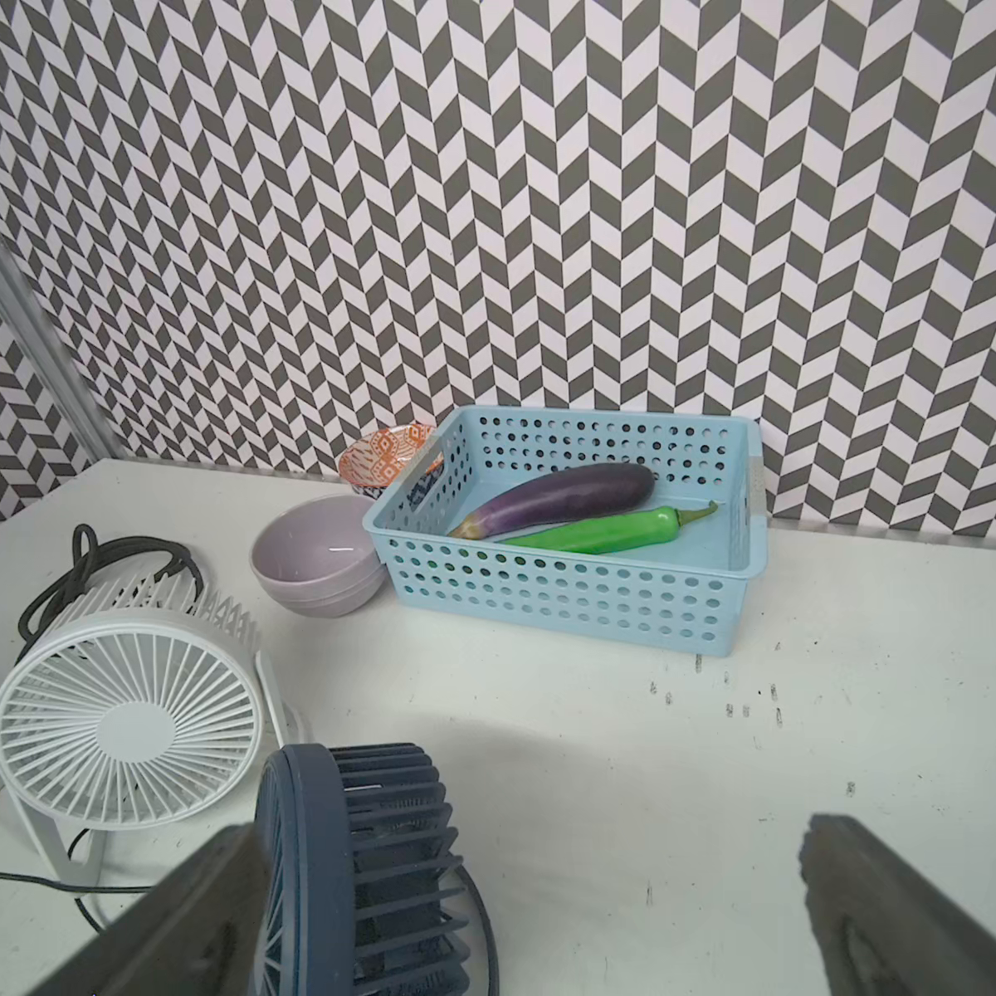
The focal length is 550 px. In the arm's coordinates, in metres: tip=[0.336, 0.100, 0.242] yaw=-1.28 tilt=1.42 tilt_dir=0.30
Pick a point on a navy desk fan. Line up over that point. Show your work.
Navy desk fan: pixel (353, 863)
Spot straight below the gripper: below the picture
Error right in the picture ≈ -0.064 m
Error up in the picture ≈ 0.044 m
Picture right, in the arm's axes = (cos(yaw), sin(yaw)) = (cos(-1.28), sin(-1.28)) = (0.287, -0.958)
Picture up, in the arm's axes = (-sin(yaw), cos(yaw)) = (0.958, 0.287)
Move = error right × picture right + error up × picture up = -0.064 × (0.287, -0.958) + 0.044 × (0.958, 0.287) = (0.024, 0.074) m
New position = tip + move = (0.336, 0.100) + (0.024, 0.074) = (0.360, 0.174) m
Length of the move = √(0.024² + 0.074²) = 0.078 m
Lined up to begin with (within 0.02 m)? 0.078 ≥ 0.02, so no
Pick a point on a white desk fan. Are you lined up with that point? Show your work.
White desk fan: pixel (127, 719)
Spot straight below the gripper: below the picture
Error right in the picture ≈ -0.222 m
Error up in the picture ≈ 0.140 m
Picture right, in the arm's axes = (cos(yaw), sin(yaw)) = (cos(-1.28), sin(-1.28)) = (0.287, -0.958)
Picture up, in the arm's axes = (-sin(yaw), cos(yaw)) = (0.958, 0.287)
Move = error right × picture right + error up × picture up = -0.222 × (0.287, -0.958) + 0.140 × (0.958, 0.287) = (0.070, 0.253) m
New position = tip + move = (0.336, 0.100) + (0.070, 0.253) = (0.406, 0.353) m
Length of the move = √(0.070² + 0.253²) = 0.263 m
Lined up (within 0.02 m)? 0.263 ≥ 0.02, so no
